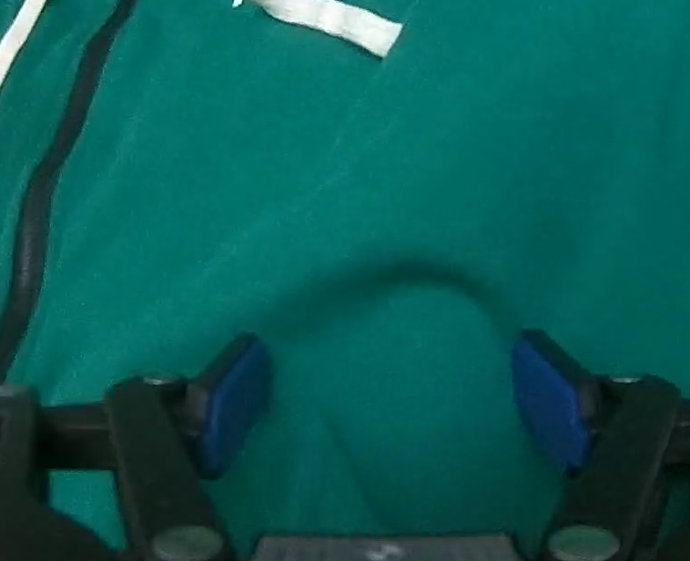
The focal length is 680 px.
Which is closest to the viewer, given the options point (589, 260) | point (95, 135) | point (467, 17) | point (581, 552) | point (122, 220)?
point (581, 552)

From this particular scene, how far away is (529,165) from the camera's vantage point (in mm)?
170

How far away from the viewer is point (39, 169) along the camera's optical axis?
0.881 ft

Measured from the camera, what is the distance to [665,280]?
14.9 centimetres

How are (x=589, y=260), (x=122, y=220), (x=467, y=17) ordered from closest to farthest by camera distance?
(x=589, y=260), (x=467, y=17), (x=122, y=220)

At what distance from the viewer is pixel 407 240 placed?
169 millimetres

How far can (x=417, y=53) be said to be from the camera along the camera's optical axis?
7.96 inches

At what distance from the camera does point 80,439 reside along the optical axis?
9.0cm

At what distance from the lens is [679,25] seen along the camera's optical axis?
0.173 m

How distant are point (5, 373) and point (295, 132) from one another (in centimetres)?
13.8

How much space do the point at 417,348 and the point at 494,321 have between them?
0.79 inches

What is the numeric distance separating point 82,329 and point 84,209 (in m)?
0.057

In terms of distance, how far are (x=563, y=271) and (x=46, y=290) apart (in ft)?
0.602

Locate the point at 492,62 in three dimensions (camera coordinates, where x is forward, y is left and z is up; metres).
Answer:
(0.186, -0.043, 0.063)

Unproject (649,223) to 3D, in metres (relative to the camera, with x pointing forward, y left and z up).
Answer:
(0.157, -0.077, 0.013)

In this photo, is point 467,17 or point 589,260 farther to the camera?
point 467,17

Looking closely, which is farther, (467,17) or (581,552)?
(467,17)

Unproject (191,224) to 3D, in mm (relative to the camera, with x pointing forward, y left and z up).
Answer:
(225, 52, 18)

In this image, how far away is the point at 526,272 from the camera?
163 mm

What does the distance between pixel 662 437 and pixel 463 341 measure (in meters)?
0.085

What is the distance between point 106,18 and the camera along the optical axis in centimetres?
33.5

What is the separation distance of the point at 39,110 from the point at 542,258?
251mm

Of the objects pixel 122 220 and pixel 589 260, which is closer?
pixel 589 260
